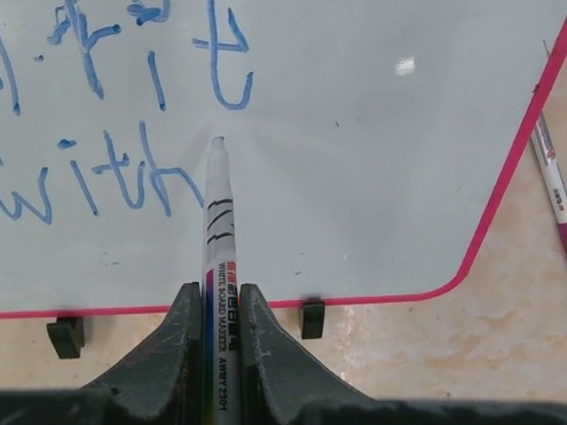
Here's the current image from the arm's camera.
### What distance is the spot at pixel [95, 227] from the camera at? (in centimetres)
approx. 24 centimetres

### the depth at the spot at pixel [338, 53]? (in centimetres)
approx. 19 centimetres

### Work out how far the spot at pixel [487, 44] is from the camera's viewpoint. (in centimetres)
approx. 19 centimetres

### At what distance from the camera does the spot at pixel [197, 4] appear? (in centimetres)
approx. 17 centimetres

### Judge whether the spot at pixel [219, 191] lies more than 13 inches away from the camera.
no

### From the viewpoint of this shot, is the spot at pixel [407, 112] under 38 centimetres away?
yes

